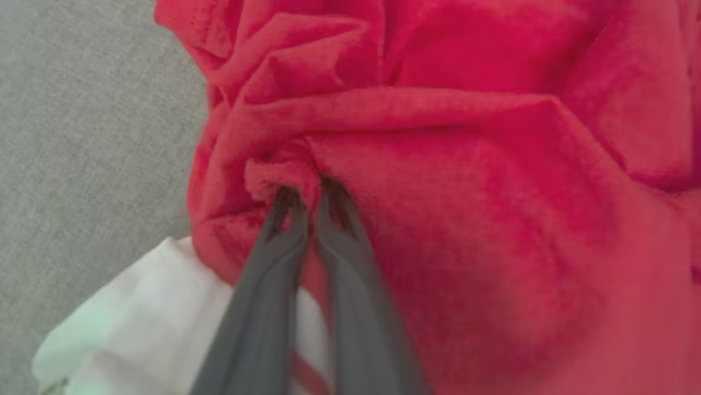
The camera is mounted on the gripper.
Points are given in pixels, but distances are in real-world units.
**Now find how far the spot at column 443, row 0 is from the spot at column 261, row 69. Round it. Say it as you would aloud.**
Seven centimetres.

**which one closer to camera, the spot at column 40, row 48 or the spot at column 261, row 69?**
The spot at column 261, row 69.

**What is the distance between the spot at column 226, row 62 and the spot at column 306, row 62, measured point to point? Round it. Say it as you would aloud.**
Four centimetres.

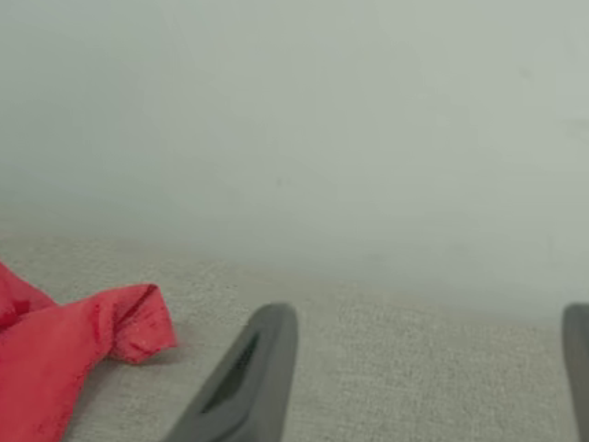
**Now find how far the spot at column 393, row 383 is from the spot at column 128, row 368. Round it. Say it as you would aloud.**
Twelve centimetres.

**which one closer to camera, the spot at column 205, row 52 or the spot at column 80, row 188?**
The spot at column 205, row 52.

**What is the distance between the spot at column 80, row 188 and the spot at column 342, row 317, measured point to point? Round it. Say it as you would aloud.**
Thirty-three centimetres.

